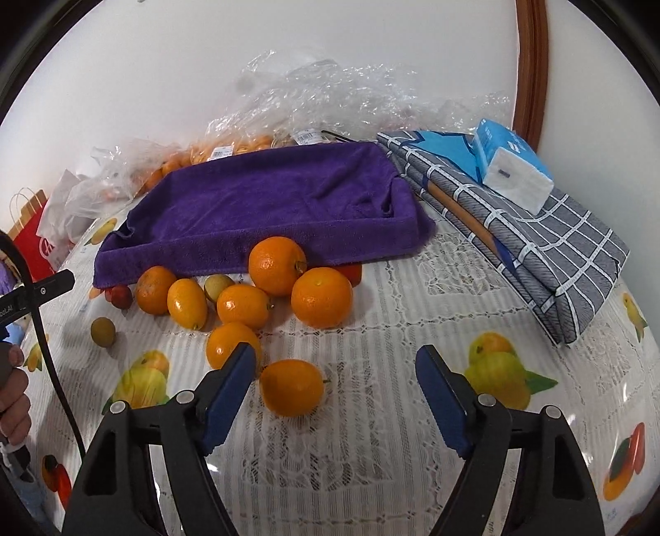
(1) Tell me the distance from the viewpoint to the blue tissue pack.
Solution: ~213 millimeters
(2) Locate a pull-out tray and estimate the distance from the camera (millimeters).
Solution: There isn't a pull-out tray in this view.
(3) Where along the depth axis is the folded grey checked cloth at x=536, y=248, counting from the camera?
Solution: ~152 millimeters
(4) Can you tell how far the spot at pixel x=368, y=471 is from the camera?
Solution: ~101 millimeters
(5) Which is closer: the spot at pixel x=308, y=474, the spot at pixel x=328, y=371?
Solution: the spot at pixel x=308, y=474
